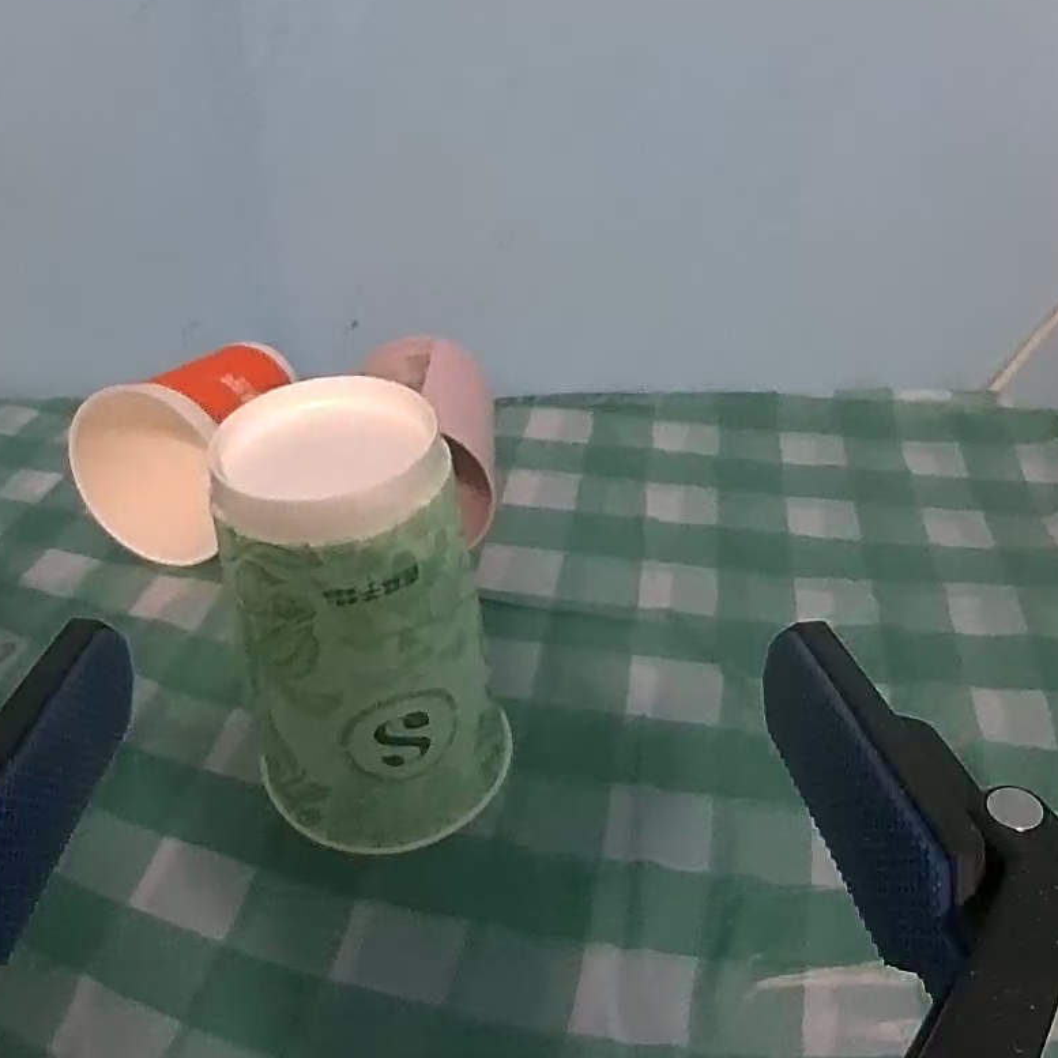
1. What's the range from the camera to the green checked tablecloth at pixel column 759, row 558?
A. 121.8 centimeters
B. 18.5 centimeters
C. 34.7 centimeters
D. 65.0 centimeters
C
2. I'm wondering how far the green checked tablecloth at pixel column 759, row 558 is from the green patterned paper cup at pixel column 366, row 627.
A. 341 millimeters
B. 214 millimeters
B
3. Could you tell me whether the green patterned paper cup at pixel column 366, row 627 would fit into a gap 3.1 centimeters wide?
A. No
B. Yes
A
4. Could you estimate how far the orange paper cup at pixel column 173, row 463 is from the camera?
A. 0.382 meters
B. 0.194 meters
A
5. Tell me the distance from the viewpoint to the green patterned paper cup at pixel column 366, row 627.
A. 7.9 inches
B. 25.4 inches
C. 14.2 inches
A
